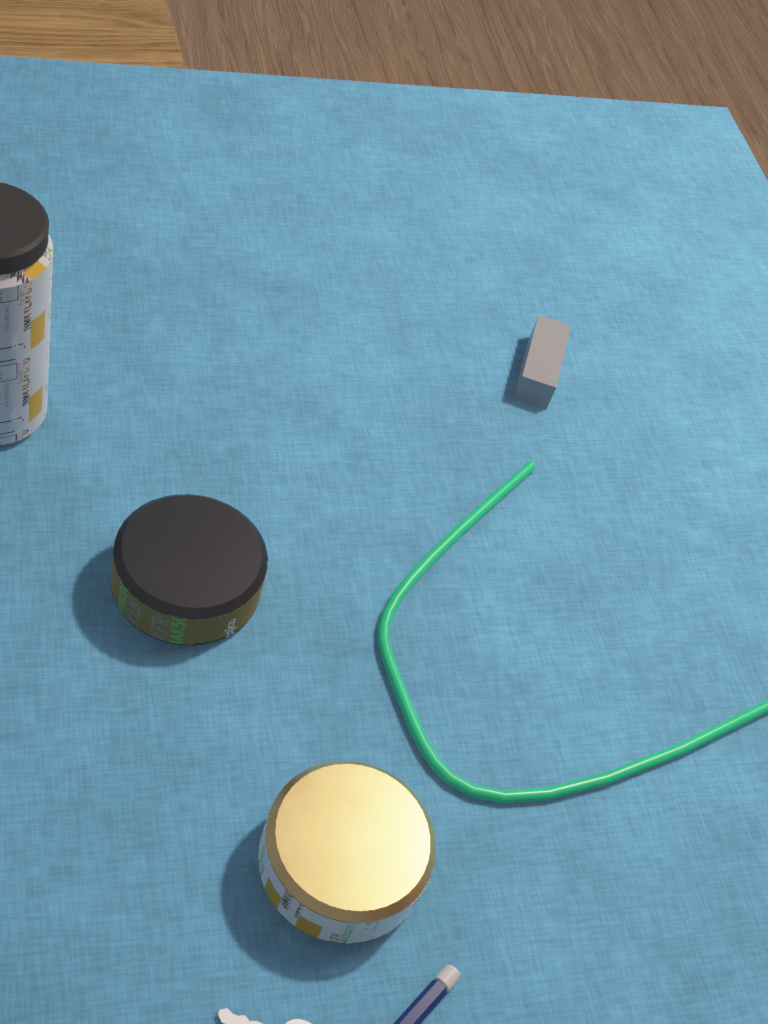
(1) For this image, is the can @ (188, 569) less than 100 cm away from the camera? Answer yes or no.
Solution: Yes.
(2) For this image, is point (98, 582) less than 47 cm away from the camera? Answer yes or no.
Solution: No.
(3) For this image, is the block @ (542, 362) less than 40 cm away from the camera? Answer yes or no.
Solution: No.
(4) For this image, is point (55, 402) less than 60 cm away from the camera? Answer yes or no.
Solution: No.
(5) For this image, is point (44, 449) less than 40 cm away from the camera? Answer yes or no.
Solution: No.
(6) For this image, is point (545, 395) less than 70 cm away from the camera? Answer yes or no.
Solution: No.
